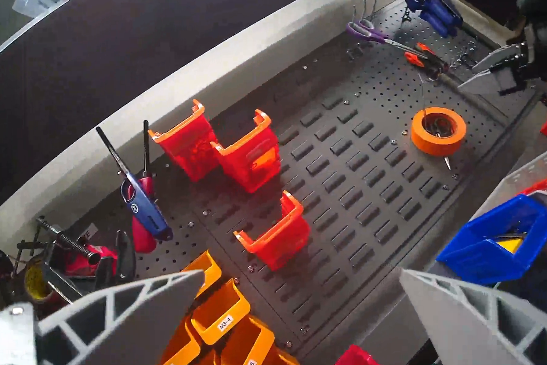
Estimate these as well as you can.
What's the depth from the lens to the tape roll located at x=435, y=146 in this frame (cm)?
About 61.2 centimeters.
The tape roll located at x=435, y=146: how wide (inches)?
About 4.4 inches.
